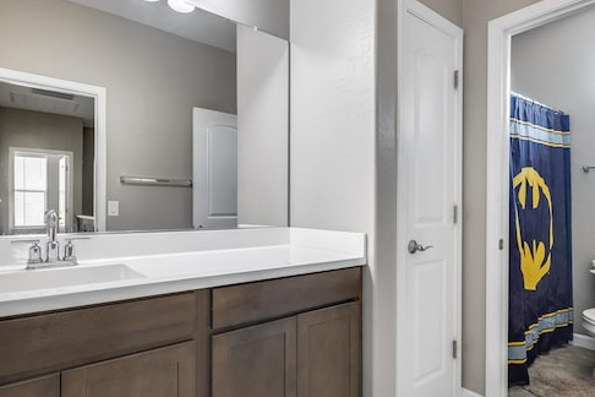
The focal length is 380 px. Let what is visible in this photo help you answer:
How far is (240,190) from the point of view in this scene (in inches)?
80.5

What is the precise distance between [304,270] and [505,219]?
124 centimetres

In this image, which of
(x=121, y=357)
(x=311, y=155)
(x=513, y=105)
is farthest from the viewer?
(x=513, y=105)

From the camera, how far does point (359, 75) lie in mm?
1761

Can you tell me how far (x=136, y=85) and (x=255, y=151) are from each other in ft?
2.19

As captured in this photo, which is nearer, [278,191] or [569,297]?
[278,191]

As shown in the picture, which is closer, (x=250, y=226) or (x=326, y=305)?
(x=326, y=305)

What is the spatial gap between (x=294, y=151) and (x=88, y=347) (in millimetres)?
1413

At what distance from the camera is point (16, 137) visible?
1.39 m

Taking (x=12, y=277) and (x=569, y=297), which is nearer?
(x=12, y=277)

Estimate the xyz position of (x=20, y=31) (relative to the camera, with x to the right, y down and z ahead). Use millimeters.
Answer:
(-1038, -624, 1404)

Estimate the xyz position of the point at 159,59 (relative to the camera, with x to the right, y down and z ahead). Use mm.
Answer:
(-647, -651, 1776)

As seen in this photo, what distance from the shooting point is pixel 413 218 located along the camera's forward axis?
6.13 feet

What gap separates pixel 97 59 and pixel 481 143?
1.93 meters

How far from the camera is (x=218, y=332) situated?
4.02 ft

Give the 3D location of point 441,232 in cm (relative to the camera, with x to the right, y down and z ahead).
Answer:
(76, 18, 203)

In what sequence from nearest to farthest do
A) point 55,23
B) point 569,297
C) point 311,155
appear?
point 55,23, point 311,155, point 569,297

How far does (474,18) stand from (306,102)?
1043 mm

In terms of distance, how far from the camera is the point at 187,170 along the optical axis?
6.06 ft

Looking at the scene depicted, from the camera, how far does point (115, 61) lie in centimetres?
165

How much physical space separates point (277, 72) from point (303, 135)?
39 centimetres

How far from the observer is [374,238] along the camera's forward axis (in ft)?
5.52

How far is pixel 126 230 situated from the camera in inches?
64.0
